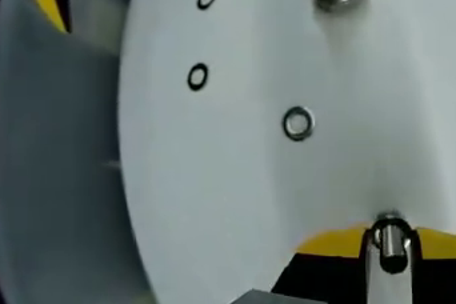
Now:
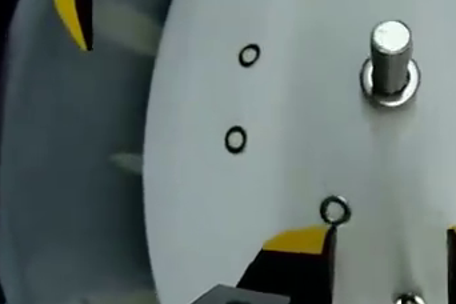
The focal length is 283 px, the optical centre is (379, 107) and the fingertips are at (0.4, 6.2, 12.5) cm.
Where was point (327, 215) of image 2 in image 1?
[289, 128]
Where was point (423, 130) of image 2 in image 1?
[380, 25]
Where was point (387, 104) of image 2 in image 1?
[337, 1]
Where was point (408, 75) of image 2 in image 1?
out of view
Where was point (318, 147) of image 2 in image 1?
[275, 62]
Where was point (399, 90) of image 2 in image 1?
out of view
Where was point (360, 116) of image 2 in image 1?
[312, 21]
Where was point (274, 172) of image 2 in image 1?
[235, 99]
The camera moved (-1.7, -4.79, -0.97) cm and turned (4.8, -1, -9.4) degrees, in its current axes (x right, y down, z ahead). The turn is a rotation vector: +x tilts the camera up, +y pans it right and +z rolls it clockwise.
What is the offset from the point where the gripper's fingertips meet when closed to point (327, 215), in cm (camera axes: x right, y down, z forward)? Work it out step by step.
In image 1: (289, 128)
Lens distortion: too large to triangulate
Depth by eye ~ 16.2 cm
Right of the camera ~ -3.1 cm
Down from the camera ~ 6.6 cm
From the fingertips = (right, down, depth) - fingertips = (-3.1, 6.6, 16.2) - (0.4, 6.2, 12.5) = (-3.5, 0.4, 3.7) cm
Between the fingers? no
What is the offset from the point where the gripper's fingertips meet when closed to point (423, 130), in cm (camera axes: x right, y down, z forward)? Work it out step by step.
In image 1: (380, 25)
Lens distortion: small
With the camera's turn undone = (380, 25) rotated by (-4.8, 1, 9.4) degrees = (396, 52)
Parallax in y = 52 - 130 = -78 px
Pixels from centre = 52 - 107 = -55 px
Depth = (focal length * move down - pixels from centre * move ahead) / parallax = (283 * (-4.79) - (-55) * (-0.97)) / (-78) = (-1355.57 - 53.35) / (-78) = -1408.92 / (-78) = 18.1 cm
Right of the camera = (x - centre x) * depth / focal length = (423 - 379) * 18.1 / 283 = 2.8 cm
Down from the camera = (y - centre y) * depth / focal length = (130 - 107) * 18.1 / 283 = 1.5 cm
From the fingertips = (right, down, depth) - fingertips = (2.8, 1.5, 18.1) - (0.4, 6.2, 12.5) = (2.4, -4.7, 5.6) cm
Between the fingers? no
